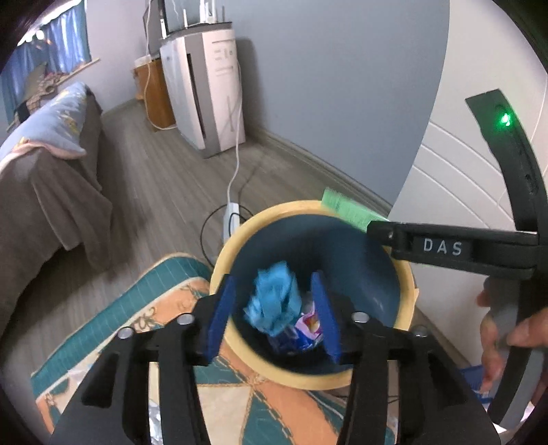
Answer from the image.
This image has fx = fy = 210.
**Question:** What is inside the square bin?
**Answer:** The bin is round, not square; it holds crumpled wrappers or similar litter.

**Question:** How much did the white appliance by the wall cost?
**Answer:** The photo can't show its price.

**Question:** How far back from the lens is the white appliance seen at (209, 86)?
**Answer:** 67.1 cm

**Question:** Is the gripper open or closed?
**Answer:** The gripper is open.

